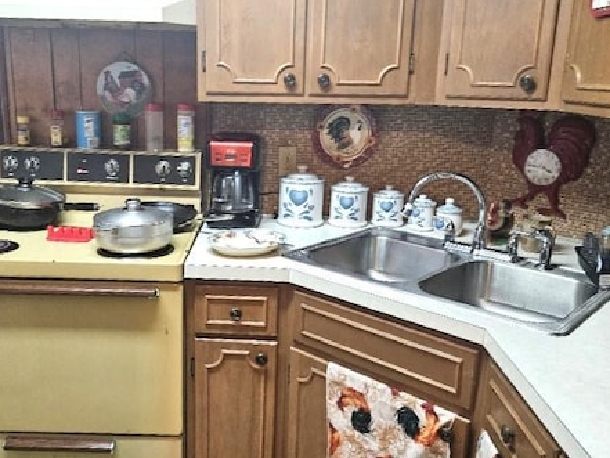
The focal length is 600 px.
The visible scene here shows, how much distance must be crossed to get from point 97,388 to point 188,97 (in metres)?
1.11

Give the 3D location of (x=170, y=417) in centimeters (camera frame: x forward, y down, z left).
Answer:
(179, 57, 41)

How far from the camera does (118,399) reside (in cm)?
176

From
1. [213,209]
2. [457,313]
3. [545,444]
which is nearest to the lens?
[545,444]

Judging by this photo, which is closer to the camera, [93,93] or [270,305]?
[270,305]

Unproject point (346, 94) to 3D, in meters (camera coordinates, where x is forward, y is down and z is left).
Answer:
(1.92, -0.43, -0.13)

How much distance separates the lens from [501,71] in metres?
1.75

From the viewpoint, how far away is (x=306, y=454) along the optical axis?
70.8 inches

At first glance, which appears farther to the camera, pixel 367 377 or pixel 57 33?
pixel 57 33

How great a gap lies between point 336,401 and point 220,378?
364 mm

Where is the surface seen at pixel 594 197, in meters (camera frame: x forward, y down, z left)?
(2.05, -0.10, -0.94)

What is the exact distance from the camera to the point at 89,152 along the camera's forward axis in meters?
2.15

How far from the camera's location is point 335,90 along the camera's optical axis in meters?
1.92

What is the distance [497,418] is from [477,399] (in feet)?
0.35

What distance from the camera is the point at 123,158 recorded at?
7.06ft

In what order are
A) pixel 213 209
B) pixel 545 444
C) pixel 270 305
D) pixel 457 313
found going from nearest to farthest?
pixel 545 444 → pixel 457 313 → pixel 270 305 → pixel 213 209

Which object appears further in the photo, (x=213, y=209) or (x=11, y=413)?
(x=213, y=209)

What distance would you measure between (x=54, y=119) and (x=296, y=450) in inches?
57.6

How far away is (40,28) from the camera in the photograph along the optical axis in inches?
84.5

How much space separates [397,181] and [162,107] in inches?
36.5

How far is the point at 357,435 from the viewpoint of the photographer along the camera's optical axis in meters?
1.62

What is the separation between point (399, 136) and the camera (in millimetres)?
2244

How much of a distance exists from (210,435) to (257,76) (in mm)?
1132
